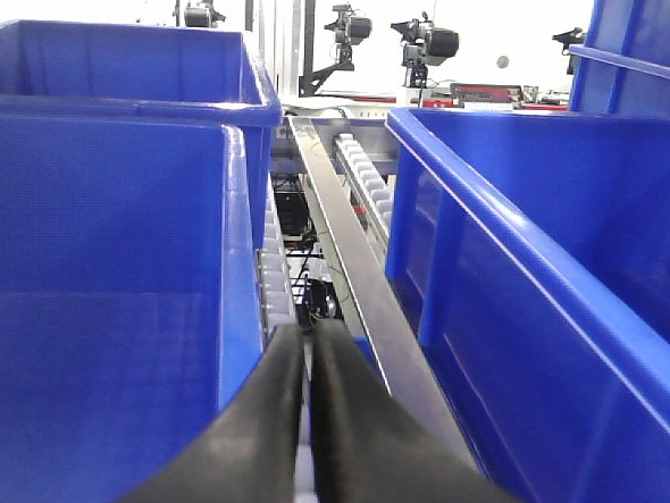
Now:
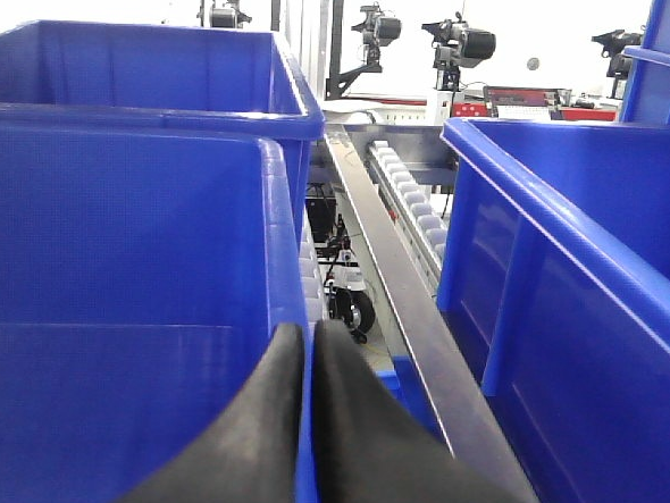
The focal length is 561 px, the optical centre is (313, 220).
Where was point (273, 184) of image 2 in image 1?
[233, 161]
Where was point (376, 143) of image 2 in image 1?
[341, 136]
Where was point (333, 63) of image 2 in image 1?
[306, 61]
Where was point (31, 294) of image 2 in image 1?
[20, 266]
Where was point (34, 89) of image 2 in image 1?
[15, 84]
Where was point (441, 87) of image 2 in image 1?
[409, 85]
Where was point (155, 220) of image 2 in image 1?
[131, 198]
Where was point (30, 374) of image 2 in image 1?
[21, 334]
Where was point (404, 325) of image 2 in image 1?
[355, 290]
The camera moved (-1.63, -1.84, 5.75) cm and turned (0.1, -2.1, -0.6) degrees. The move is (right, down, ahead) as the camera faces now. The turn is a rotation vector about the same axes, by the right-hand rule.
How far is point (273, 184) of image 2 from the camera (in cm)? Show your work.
In image 1: (233, 161)
Lens distortion: small
Without the rotation = (233, 161) rotated by (-0.1, 2.1, 0.6) degrees = (255, 162)
Shift in y = 162 - 184 = -22 px
Pixels from centre = 162 - 220 = -58 px
Depth = (focal length · move down - pixels from centre · move ahead) / shift = (561 · (-1.84) - (-58) · 5.75) / (-22) = (-1032.24 - (-333.5)) / (-22) = -698.74 / (-22) = 31.8 cm
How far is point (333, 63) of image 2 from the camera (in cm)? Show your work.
In image 1: (306, 61)
Lens distortion: small
Without the rotation = (306, 61) rotated by (-0.1, 2.1, 0.6) degrees = (328, 62)
Shift in x = 328 - 333 = -5 px, too small to triangulate
Depth ≈ 229.6 cm
